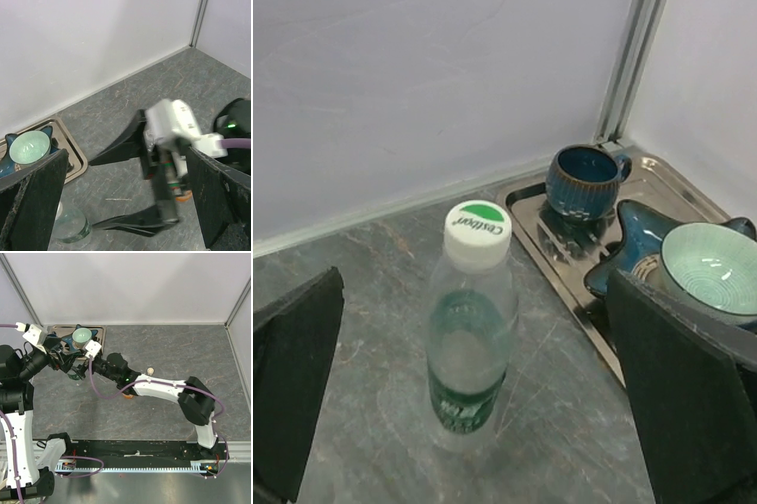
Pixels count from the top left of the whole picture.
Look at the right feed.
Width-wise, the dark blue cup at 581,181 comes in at 8 cm.
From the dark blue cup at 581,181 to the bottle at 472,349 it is 30 cm.
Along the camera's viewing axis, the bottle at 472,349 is 25 cm out.
